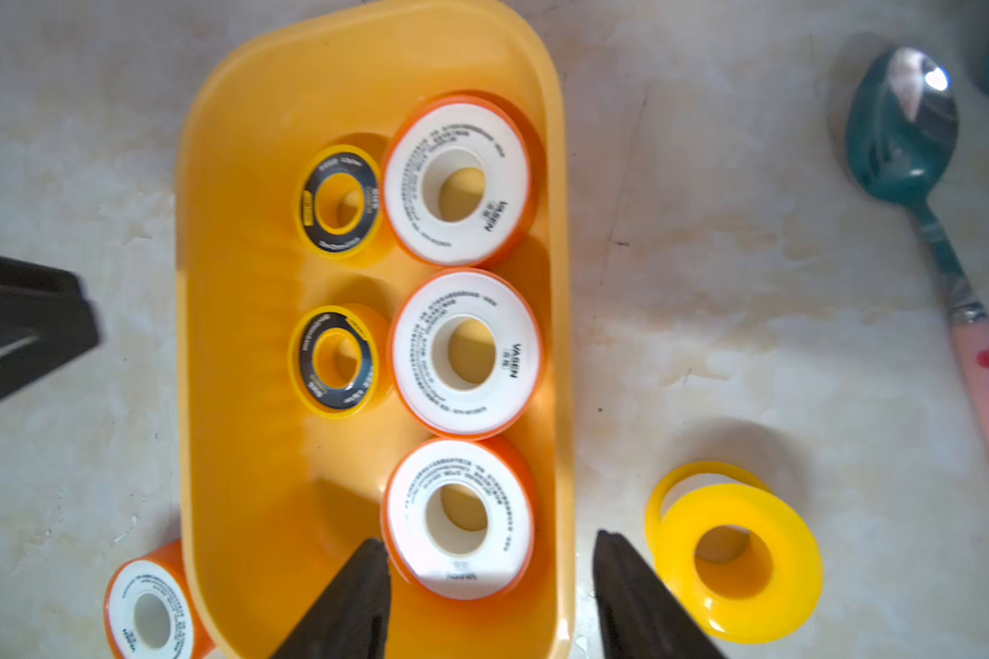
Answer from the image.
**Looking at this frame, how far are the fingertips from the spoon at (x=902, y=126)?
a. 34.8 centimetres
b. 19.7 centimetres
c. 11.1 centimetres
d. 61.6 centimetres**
b.

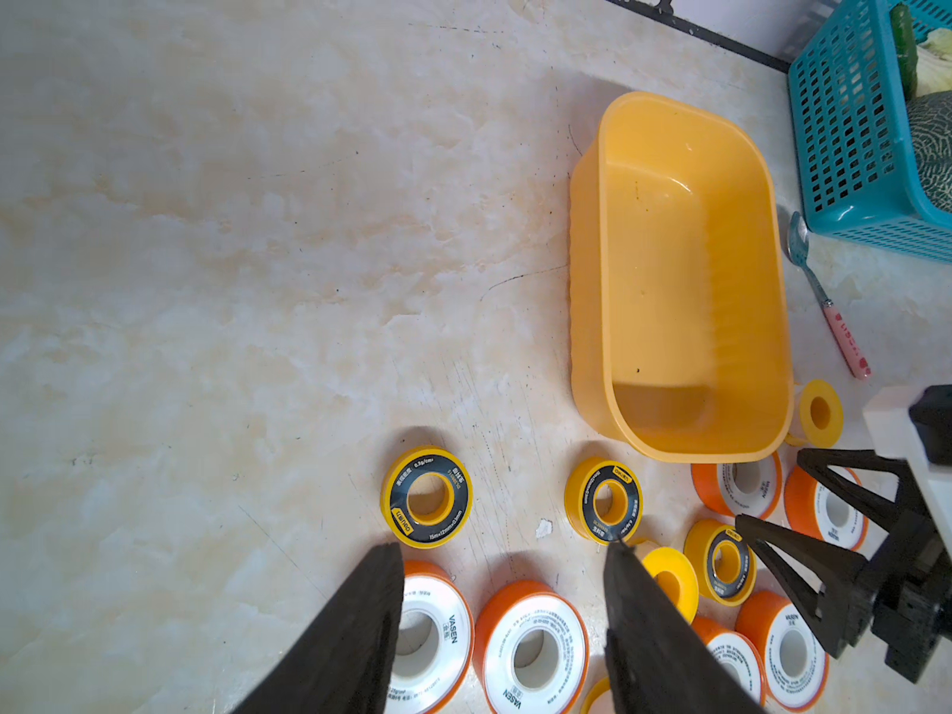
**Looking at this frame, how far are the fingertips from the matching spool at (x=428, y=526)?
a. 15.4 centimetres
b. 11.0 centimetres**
a.

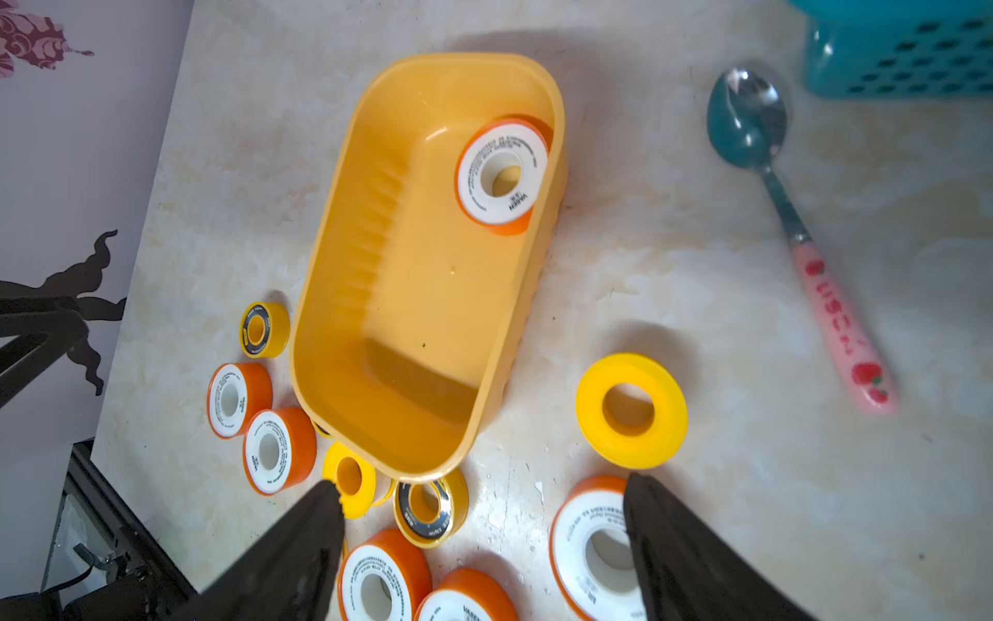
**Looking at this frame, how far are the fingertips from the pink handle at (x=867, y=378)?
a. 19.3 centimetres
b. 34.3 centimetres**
a.

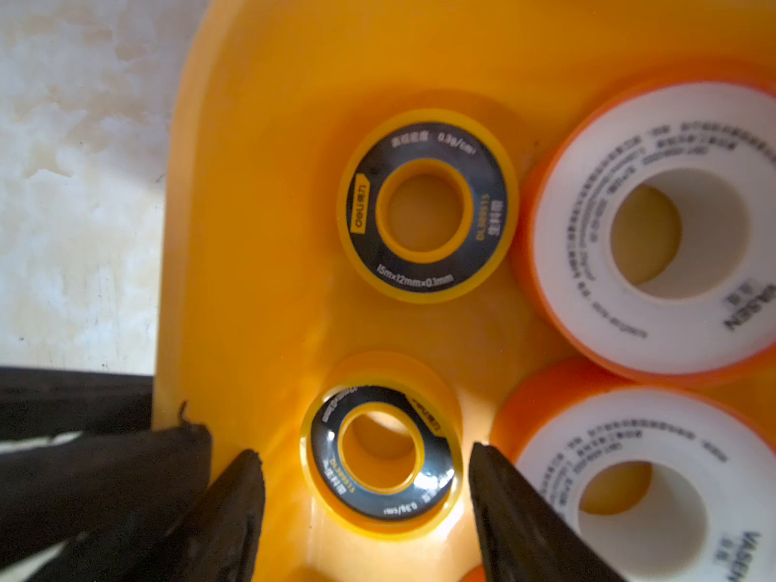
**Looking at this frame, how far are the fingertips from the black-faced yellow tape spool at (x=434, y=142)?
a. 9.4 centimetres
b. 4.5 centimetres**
a.

